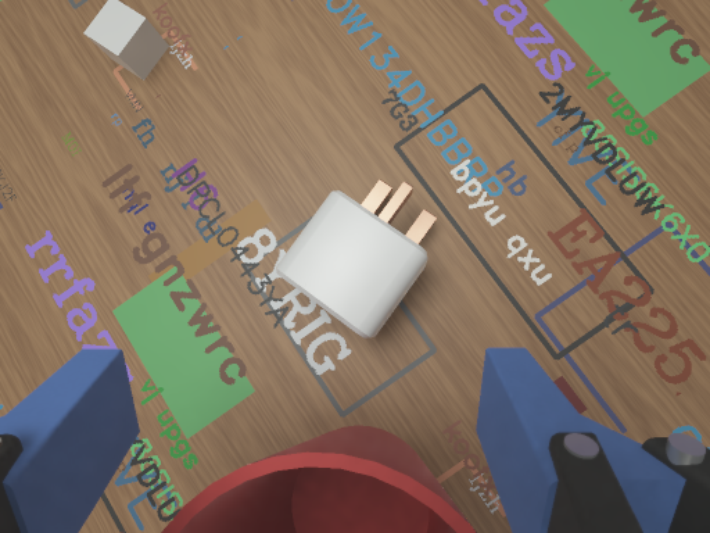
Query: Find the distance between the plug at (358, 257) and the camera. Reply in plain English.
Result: The depth of the plug at (358, 257) is 16.5 centimetres.
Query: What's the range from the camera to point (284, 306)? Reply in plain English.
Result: The picture puts point (284, 306) at a depth of 20.0 centimetres.
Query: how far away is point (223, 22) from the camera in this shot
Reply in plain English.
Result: Point (223, 22) appears at a camera distance of 22.1 centimetres.
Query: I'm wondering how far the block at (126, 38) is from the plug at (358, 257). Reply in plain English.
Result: The vector from the plug at (358, 257) to the block at (126, 38) has a length of 14.2 centimetres.
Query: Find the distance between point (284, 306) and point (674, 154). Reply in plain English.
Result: Point (674, 154) lies at a distance from point (284, 306) of about 17.2 centimetres.
